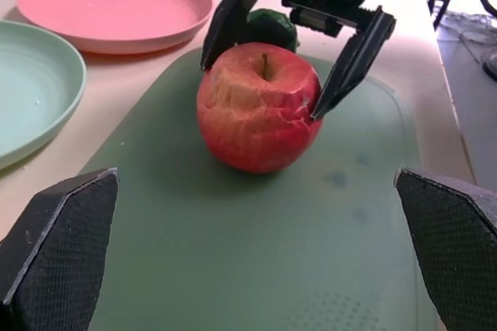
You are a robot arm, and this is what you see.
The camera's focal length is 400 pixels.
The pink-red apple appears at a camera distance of 8 inches.
